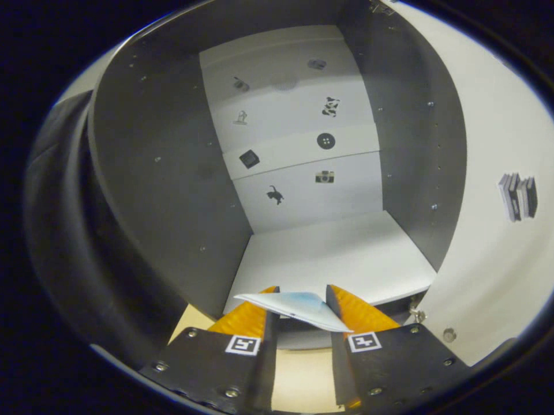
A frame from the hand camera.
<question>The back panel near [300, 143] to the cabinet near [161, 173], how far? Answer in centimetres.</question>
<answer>About 27.8 centimetres</answer>
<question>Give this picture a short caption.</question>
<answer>Gripper holding a thin item before an open compartment</answer>
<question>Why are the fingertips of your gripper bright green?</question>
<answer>They're orange, not green.</answer>
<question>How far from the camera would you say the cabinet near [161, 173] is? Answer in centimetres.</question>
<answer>About 21.9 centimetres</answer>
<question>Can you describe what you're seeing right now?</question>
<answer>My gripper with orange fingertips is holding a thin, pale blue and white item in front of a grey-sided, box-like space whose white back panel has small dark pictures on it.</answer>
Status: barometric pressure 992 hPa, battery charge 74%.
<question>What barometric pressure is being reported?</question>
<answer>The reported barometric pressure is 992 hPa.</answer>
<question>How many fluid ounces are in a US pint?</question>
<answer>16 US fluid ounces</answer>
